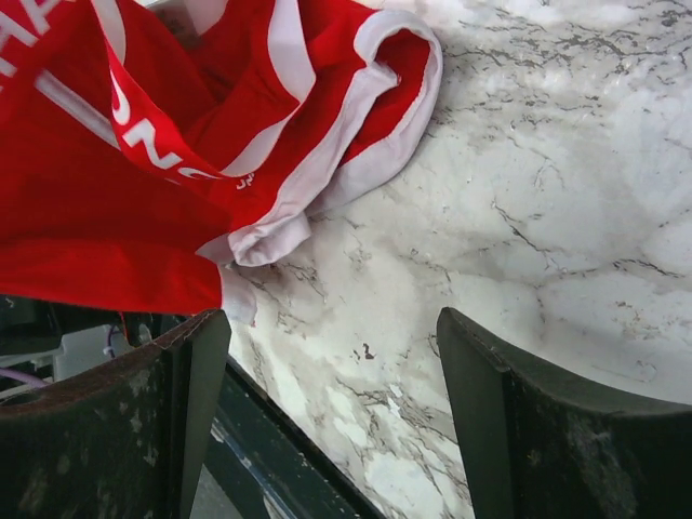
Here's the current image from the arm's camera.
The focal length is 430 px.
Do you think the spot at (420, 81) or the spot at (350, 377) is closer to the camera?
spot at (420, 81)
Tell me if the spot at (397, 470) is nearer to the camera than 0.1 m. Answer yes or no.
no
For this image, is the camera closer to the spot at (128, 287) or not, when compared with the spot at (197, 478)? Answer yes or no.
no
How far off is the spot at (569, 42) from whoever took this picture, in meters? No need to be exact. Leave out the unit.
0.15
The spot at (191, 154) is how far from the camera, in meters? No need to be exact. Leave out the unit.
0.16
